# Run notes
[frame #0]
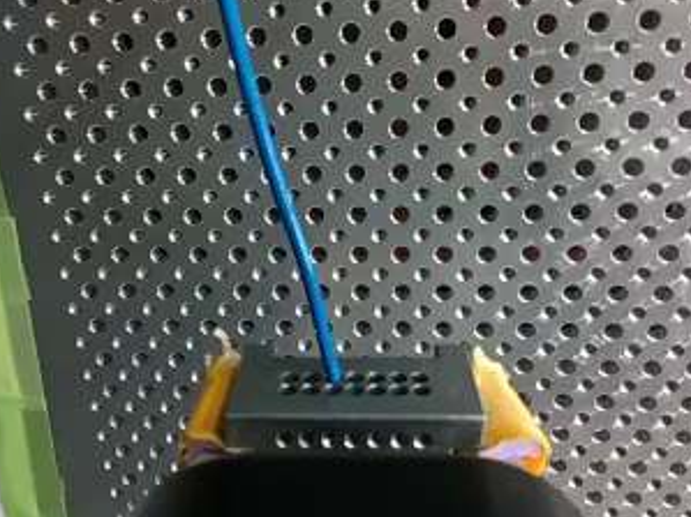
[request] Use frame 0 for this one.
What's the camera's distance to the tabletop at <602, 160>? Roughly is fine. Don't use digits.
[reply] thirty centimetres
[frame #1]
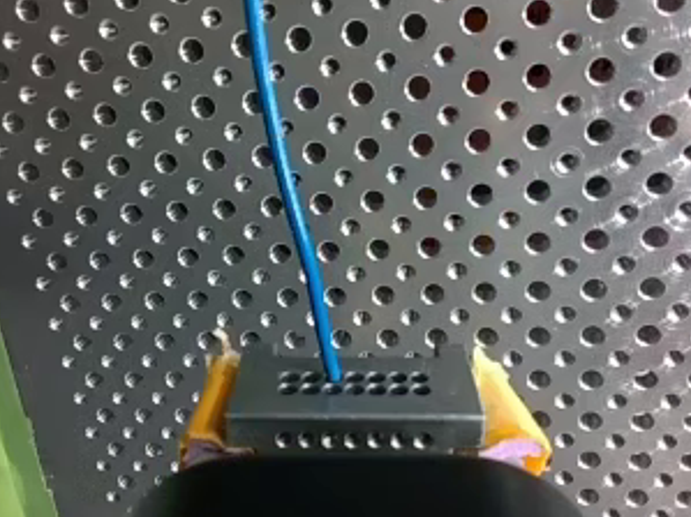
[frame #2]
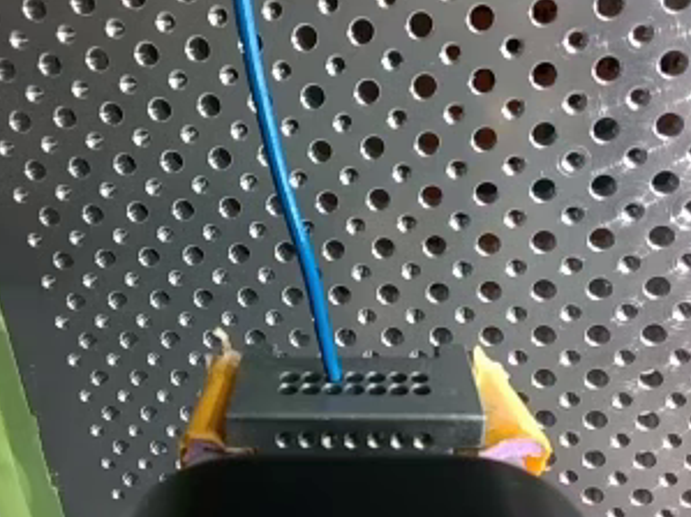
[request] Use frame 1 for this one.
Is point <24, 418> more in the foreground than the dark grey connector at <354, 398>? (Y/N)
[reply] N
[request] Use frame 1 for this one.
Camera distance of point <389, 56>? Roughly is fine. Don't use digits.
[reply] twenty-five centimetres
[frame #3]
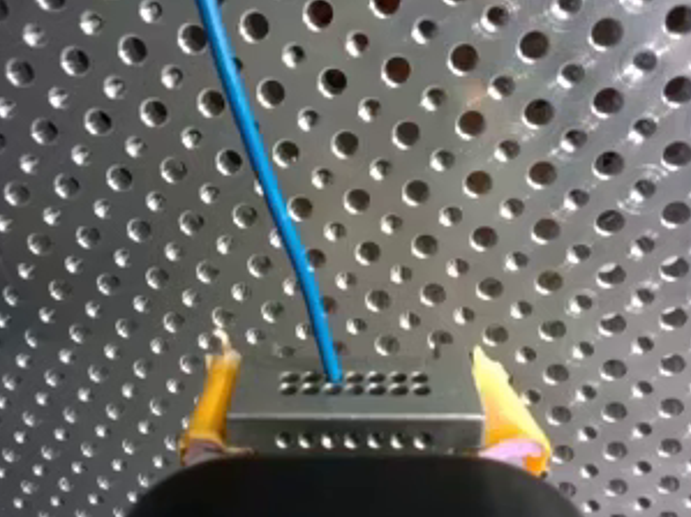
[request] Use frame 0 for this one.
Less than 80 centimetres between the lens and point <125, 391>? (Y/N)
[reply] Y
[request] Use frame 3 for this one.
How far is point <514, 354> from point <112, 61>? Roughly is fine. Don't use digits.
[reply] seventeen centimetres
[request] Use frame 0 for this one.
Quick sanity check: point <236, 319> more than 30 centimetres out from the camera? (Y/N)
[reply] Y
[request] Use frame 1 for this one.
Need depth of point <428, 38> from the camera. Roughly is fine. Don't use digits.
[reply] twenty-four centimetres
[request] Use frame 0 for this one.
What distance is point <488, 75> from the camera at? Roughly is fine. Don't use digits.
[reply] thirty centimetres
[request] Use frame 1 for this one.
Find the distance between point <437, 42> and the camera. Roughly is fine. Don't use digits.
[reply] twenty-four centimetres
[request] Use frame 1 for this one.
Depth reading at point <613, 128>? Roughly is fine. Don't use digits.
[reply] twenty-four centimetres
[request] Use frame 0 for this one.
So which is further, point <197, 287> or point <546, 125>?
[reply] point <197, 287>
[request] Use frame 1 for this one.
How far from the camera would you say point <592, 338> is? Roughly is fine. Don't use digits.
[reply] twenty-seven centimetres
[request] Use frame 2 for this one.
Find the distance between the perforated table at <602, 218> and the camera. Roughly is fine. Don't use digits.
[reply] twenty-five centimetres
